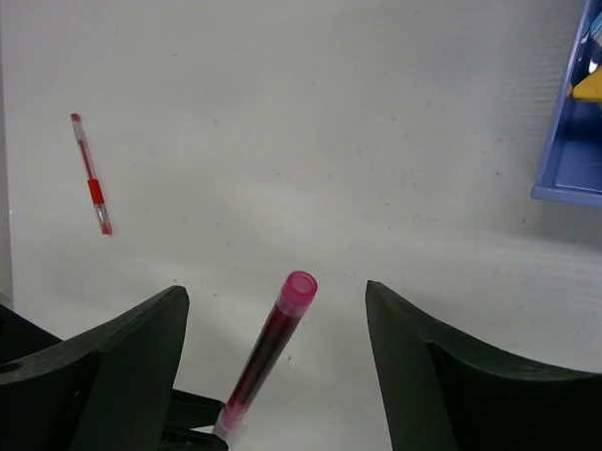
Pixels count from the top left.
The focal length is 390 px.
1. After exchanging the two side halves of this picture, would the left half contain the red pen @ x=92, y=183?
no
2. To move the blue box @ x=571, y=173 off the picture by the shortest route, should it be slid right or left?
right
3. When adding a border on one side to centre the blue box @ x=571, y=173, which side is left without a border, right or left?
left
